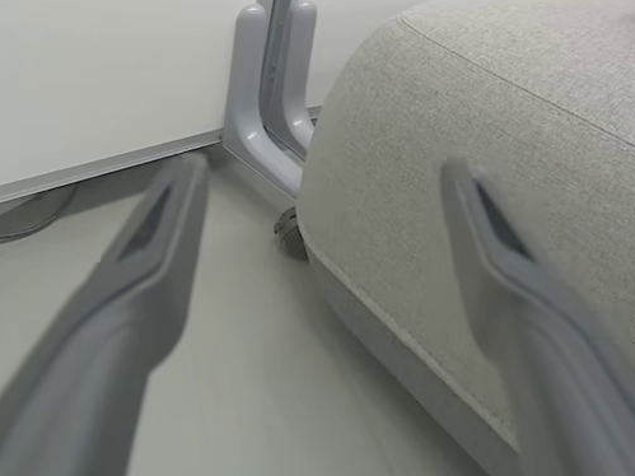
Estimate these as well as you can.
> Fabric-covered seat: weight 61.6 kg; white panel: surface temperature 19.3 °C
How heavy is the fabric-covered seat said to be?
61.6 kg
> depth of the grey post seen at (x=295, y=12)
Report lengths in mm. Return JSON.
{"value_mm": 720}
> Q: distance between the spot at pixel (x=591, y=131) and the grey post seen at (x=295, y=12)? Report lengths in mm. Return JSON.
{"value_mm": 460}
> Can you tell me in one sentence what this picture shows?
A gripper's two blurry grey fingers frame a view of a smooth pale floor, a rounded fabric-covered piece of furniture on the right, and a white panel with grey curved supports behind it.
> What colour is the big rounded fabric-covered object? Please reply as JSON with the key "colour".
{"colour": "grey"}
